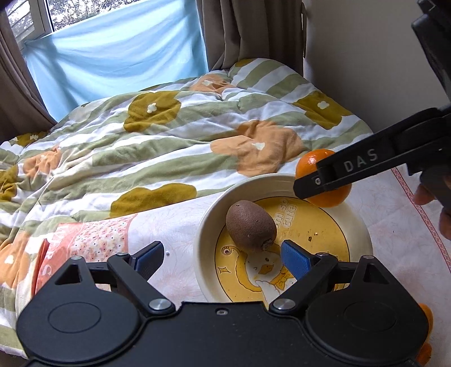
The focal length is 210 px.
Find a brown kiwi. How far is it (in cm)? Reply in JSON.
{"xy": [250, 224], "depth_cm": 22.1}
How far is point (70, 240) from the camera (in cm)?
27.6
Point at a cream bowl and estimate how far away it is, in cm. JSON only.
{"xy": [359, 223], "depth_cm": 21.1}
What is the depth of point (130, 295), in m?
0.068
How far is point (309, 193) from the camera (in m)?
0.149
